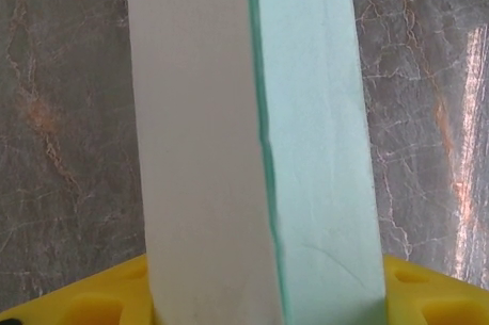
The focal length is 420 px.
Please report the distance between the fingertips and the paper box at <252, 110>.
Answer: ~1.9 inches
